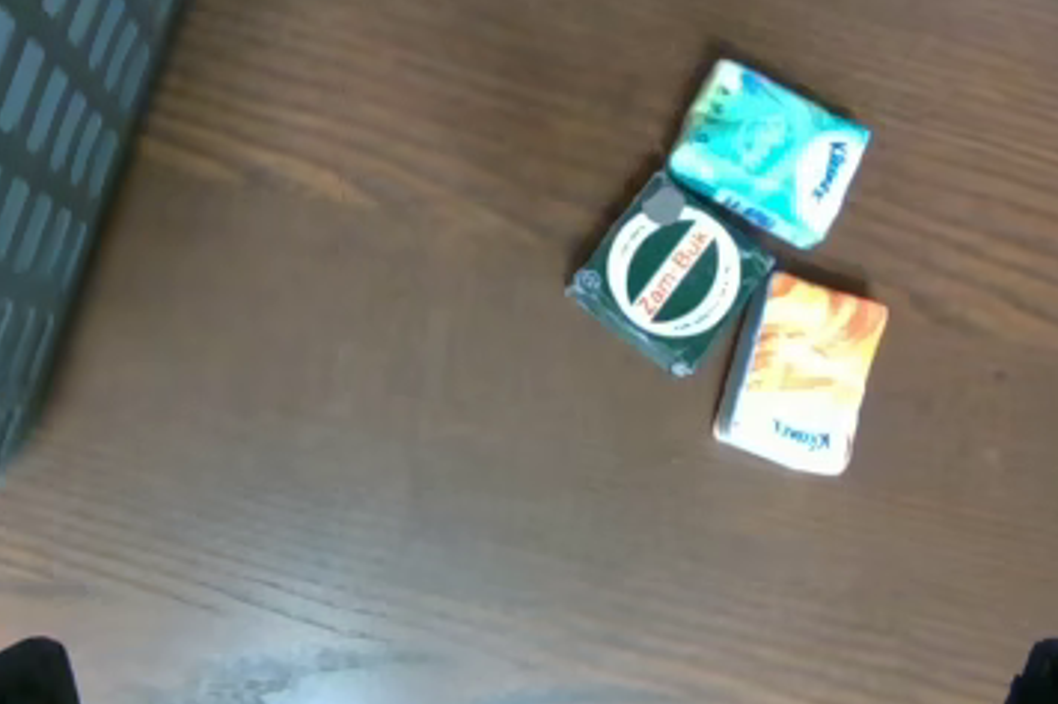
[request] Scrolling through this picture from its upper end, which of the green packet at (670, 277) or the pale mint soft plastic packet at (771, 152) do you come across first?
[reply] the pale mint soft plastic packet
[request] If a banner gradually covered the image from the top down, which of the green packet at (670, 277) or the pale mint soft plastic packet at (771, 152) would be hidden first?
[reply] the pale mint soft plastic packet
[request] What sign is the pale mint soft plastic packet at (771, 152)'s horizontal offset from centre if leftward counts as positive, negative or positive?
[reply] negative
